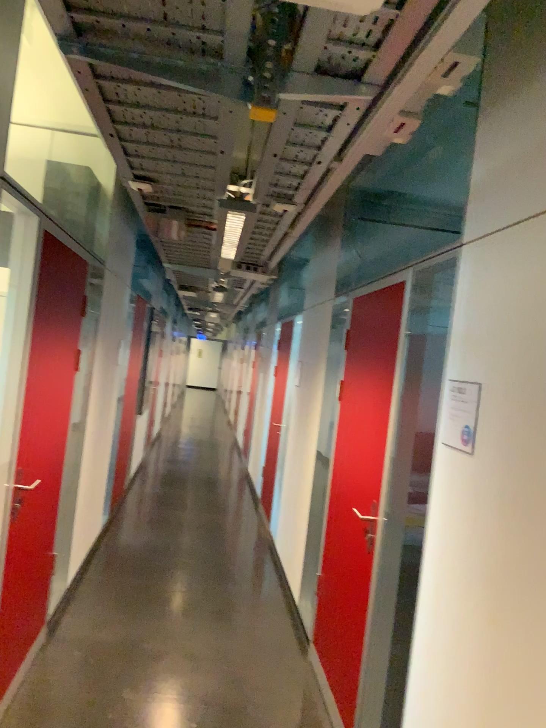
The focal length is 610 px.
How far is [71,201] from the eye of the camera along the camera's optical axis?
3633 mm

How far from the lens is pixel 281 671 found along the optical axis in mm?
3258

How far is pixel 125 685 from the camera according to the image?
2969mm

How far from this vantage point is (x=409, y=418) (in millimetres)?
2502

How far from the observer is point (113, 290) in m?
4.33

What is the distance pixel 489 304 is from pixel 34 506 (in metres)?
2.27

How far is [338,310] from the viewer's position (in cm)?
399

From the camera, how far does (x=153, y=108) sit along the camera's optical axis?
1.66m

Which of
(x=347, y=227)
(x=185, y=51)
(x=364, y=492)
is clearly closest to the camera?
(x=185, y=51)

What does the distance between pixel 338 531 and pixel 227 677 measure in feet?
3.31

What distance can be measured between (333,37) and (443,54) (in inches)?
8.7

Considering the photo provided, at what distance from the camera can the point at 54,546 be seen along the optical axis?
340cm

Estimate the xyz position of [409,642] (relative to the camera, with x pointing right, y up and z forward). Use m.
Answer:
(0.46, -0.95, 2.01)

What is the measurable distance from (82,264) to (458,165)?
2.52 metres

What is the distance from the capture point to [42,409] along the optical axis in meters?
2.89

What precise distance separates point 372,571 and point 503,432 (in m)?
1.16

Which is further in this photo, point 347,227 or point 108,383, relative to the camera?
point 108,383

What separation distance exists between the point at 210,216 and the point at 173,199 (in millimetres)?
328

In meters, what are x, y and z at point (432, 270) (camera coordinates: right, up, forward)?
(0.59, 0.32, 2.24)

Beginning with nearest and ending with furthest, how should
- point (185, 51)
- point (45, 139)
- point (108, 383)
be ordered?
point (185, 51) < point (45, 139) < point (108, 383)

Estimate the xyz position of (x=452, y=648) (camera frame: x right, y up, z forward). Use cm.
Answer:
(51, -82, 170)

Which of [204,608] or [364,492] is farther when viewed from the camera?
[204,608]
